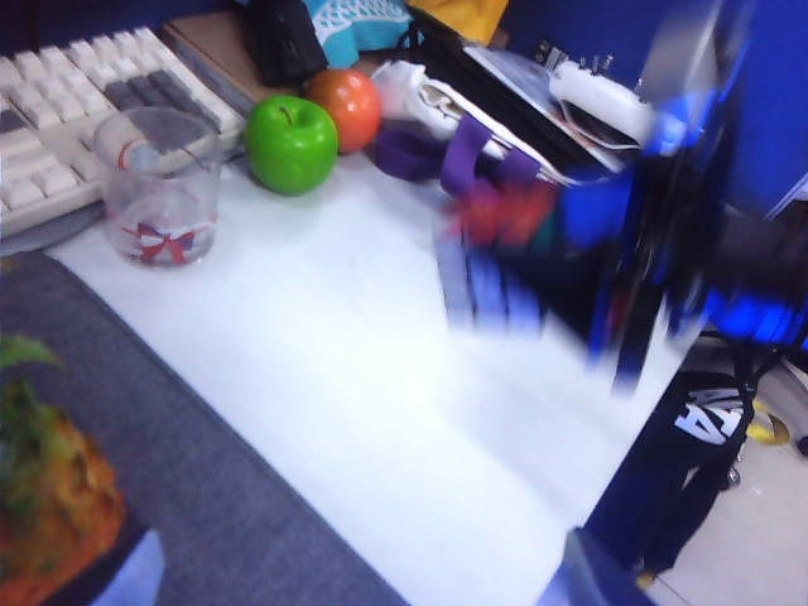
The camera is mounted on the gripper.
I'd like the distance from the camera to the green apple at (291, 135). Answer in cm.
~47 centimetres.
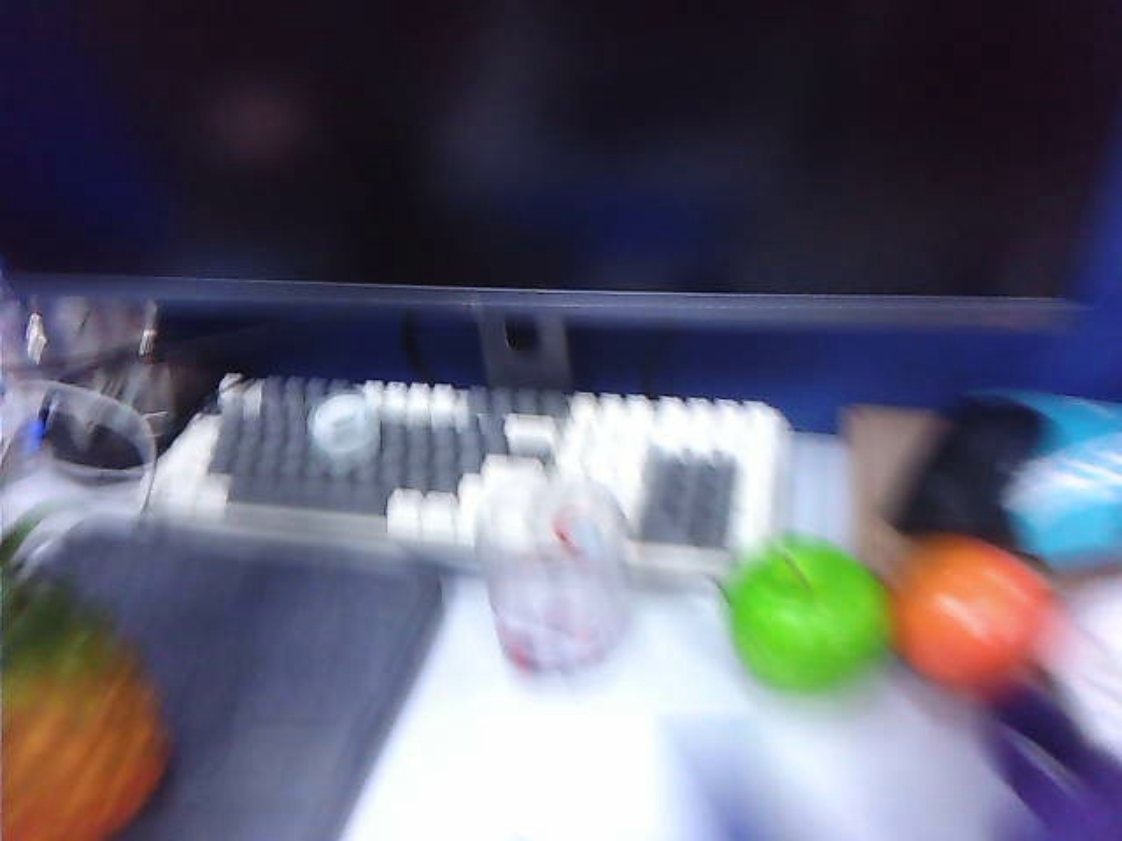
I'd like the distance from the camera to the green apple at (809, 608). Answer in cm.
~39 centimetres.
